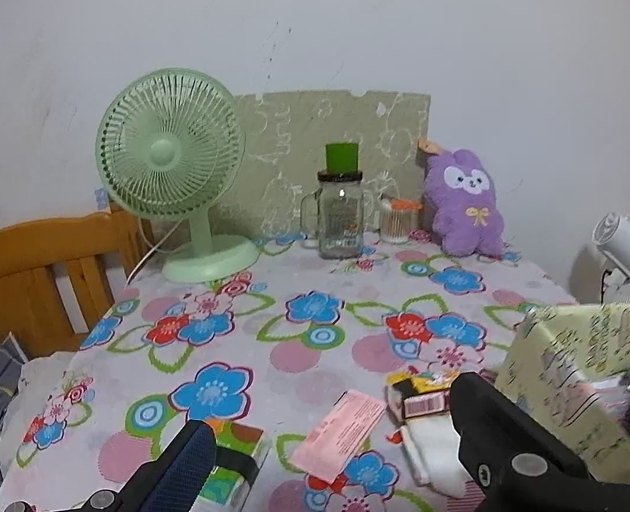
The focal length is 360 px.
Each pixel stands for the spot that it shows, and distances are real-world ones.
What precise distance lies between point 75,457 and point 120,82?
0.648 m

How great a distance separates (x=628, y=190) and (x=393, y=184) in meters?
0.672

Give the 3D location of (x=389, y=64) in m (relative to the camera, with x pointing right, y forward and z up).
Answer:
(0.126, 0.607, 0.369)

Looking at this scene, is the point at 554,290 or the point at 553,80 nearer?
the point at 554,290

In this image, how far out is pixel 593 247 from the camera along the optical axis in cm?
75.2

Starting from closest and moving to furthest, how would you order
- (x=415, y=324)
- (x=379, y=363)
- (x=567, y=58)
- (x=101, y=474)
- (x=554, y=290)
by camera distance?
(x=101, y=474) < (x=379, y=363) < (x=415, y=324) < (x=554, y=290) < (x=567, y=58)

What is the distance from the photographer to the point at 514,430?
0.064m

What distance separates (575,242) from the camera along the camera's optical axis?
2.451 feet

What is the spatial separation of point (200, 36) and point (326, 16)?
0.756 feet

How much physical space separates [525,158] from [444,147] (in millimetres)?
194

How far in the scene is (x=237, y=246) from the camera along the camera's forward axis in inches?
24.15

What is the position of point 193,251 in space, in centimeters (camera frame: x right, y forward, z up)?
(-21.2, 60.8, 1.3)

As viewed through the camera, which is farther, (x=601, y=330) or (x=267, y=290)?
(x=267, y=290)

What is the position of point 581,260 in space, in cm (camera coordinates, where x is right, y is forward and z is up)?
(69.0, 76.5, 1.7)

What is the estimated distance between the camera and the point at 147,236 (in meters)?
0.685

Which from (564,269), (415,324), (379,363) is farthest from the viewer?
(564,269)

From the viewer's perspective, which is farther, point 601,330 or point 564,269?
point 564,269

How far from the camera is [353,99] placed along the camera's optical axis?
633 mm

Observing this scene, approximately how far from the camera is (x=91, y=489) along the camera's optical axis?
0.207 m

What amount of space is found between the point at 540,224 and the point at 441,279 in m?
0.420

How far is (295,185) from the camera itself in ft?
2.260

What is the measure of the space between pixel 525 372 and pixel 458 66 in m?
0.616

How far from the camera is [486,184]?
1.975ft
